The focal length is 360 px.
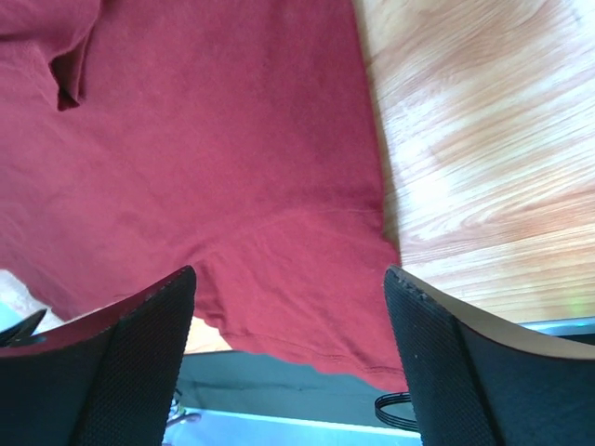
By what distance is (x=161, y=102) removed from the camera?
0.207 metres

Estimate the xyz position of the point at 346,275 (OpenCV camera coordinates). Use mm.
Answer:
(34, 35, 233)

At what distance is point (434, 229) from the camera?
18.6 centimetres

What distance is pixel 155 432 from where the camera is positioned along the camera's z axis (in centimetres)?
10.1

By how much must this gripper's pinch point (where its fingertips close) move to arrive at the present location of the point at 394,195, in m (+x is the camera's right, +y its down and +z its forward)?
(0.053, -0.033, 0.034)

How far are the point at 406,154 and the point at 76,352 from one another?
0.484ft

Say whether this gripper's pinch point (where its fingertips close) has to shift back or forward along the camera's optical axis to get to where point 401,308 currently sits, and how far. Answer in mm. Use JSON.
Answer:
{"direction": "back", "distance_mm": 25}

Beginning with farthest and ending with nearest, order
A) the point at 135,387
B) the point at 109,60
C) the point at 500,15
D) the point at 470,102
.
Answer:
1. the point at 109,60
2. the point at 470,102
3. the point at 500,15
4. the point at 135,387

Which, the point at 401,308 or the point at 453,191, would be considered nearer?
the point at 401,308

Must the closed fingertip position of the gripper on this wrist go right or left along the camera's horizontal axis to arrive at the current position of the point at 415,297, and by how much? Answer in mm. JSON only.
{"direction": "right", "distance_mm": 38}

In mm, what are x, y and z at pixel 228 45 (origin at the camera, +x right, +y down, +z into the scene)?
(-30, -82, 166)

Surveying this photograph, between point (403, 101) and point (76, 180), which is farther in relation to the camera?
point (76, 180)

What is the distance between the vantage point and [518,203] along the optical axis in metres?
0.159

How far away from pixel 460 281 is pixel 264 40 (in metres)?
0.161

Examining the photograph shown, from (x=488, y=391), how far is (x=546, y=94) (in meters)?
0.114

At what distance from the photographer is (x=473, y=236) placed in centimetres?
17.9

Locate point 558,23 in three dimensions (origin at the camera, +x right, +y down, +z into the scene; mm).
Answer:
(87, -65, 116)

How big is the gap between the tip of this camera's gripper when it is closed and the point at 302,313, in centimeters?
14.1

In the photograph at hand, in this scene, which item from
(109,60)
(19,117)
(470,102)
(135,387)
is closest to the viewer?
(135,387)

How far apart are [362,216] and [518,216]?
73mm

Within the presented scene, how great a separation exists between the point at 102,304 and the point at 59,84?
0.327 metres

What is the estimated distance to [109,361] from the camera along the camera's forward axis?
0.249 feet

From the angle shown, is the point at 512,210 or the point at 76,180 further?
the point at 76,180

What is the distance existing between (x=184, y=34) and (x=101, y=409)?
16.3cm

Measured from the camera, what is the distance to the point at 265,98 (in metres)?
0.176

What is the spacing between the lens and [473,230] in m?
0.177

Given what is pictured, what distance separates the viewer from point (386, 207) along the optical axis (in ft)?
0.622
